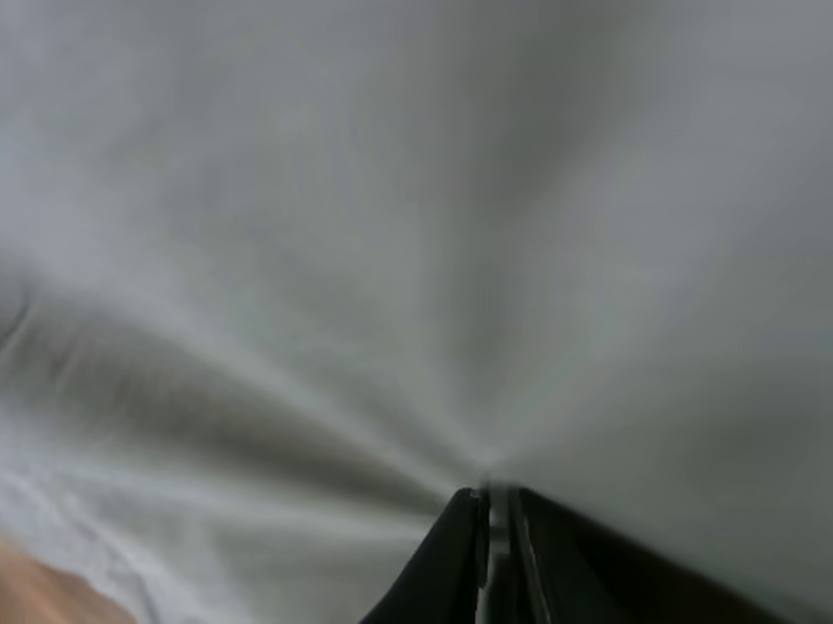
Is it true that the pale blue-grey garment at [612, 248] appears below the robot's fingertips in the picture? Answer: No.
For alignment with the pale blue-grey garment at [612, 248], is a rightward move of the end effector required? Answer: Yes
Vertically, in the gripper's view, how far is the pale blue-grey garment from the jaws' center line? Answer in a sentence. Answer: I'd say 0.046 m up.
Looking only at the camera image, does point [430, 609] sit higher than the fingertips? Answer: No.
